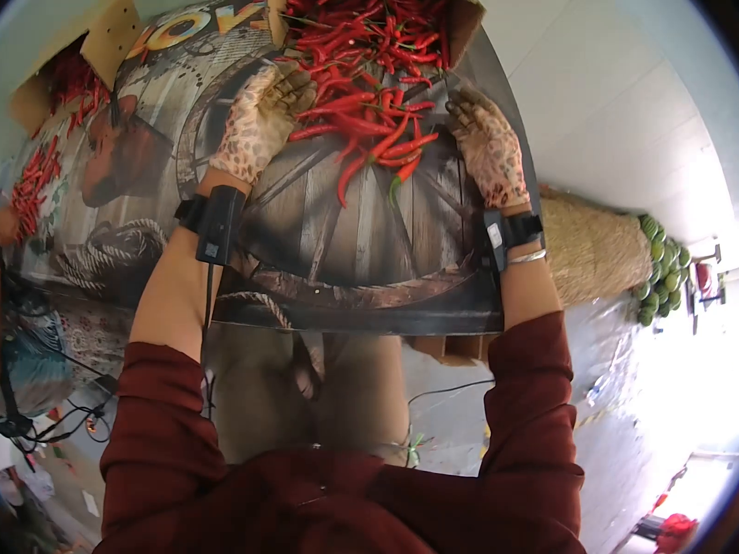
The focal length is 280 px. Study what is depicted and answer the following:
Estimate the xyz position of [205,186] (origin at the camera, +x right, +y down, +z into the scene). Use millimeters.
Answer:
(-161, -90, 236)

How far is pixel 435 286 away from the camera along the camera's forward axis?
323 mm

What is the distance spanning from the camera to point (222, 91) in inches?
12.09

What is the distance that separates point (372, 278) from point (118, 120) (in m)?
0.488

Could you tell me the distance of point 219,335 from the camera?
0.440 metres

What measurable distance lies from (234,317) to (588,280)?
1402 millimetres

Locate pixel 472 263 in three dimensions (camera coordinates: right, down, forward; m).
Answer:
(0.127, -0.016, 0.333)

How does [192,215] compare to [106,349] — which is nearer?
[192,215]

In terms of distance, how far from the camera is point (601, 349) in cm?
121.8

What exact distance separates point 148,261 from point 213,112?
0.726 ft

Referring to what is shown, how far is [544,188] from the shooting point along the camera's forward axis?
1.232 meters

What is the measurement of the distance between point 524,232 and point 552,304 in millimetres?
90

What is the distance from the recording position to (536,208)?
0.366 metres

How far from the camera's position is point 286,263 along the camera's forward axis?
0.981 feet

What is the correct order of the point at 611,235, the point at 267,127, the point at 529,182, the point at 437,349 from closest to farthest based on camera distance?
the point at 267,127
the point at 529,182
the point at 437,349
the point at 611,235

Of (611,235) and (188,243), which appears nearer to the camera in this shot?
(188,243)

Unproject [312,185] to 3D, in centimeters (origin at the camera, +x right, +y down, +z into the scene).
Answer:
(-6.5, -10.6, 31.2)

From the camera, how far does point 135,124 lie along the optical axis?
27.6 centimetres

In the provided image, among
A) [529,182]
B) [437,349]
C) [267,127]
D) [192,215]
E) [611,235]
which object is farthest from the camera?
[611,235]

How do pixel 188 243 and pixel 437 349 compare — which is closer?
pixel 188 243

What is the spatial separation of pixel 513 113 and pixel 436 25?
7.68 inches

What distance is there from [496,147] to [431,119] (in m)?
0.112

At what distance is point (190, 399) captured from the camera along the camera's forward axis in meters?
0.209
